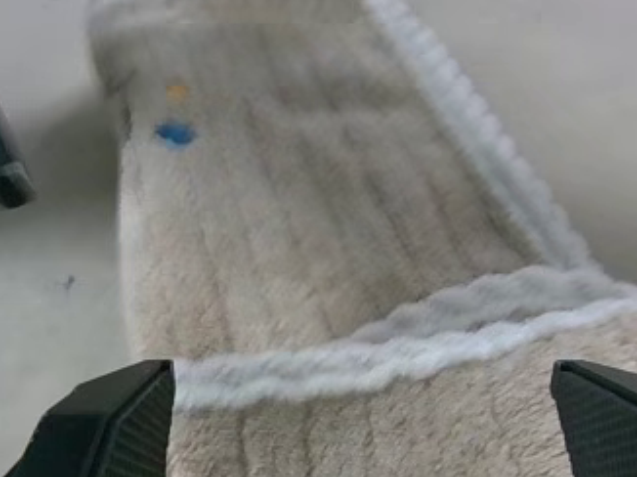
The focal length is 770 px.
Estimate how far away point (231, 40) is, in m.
0.25
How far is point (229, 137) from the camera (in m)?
0.22
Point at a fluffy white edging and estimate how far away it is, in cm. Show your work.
Pixel: (536, 290)
Opposite edges: (365, 325), (607, 277)
Apparent span = √((607 - 365)² + (325 - 277)²) = 247 px
Actual span ≈ 5.2 cm
Distance = focal length × actual span / apparent span = 770 × 5.2 / 247 = 16.2 cm
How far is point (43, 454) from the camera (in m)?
0.07
